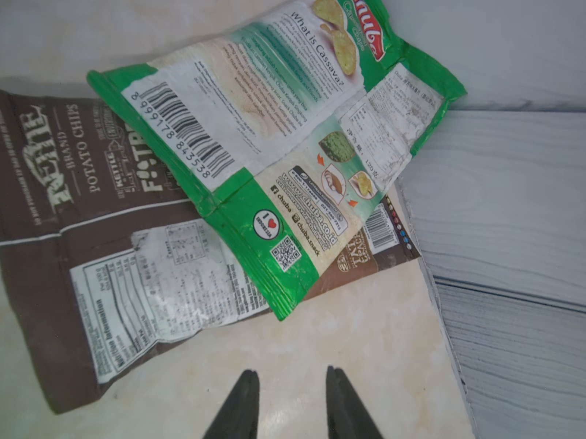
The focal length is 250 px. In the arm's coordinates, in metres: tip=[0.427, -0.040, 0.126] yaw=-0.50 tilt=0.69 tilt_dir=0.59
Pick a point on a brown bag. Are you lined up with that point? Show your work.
Brown bag: at (99, 228)
Spot straight below the gripper: (244, 319)
Offset right in the picture ≈ -0.093 m
Offset up in the picture ≈ 0.059 m
Picture right, in the arm's axes = (cos(yaw), sin(yaw)) = (cos(-0.50), sin(-0.50)) = (0.878, -0.479)
Picture up, in the arm's axes = (-sin(yaw), cos(yaw)) = (0.479, 0.878)
Move = offset right · picture right + offset up · picture up = -0.093 · (0.878, -0.479) + 0.059 · (0.479, 0.878) = (-0.053, 0.096) m
New position = tip + move = (0.427, -0.040) + (-0.053, 0.096) = (0.374, 0.056) m
Distance to move = √((-0.053)² + 0.096²) = 0.110 m
Lined up (within 0.02 m)? 0.110 ≥ 0.02, so no
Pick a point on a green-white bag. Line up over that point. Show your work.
Green-white bag: at (289, 152)
Spot straight below the gripper: (244, 319)
Offset right in the picture ≈ 0.027 m
Offset up in the picture ≈ 0.125 m
Picture right, in the arm's axes = (cos(yaw), sin(yaw)) = (cos(-0.50), sin(-0.50)) = (0.878, -0.479)
Picture up, in the arm's axes = (-sin(yaw), cos(yaw)) = (0.479, 0.878)
Move = offset right · picture right + offset up · picture up = 0.027 · (0.878, -0.479) + 0.125 · (0.479, 0.878) = (0.084, 0.097) m
New position = tip + move = (0.427, -0.040) + (0.084, 0.097) = (0.511, 0.057) m
Distance to move = √(0.084² + 0.097²) = 0.128 m
Lined up before the move (within 0.02 m)? 0.128 ≥ 0.02, so no
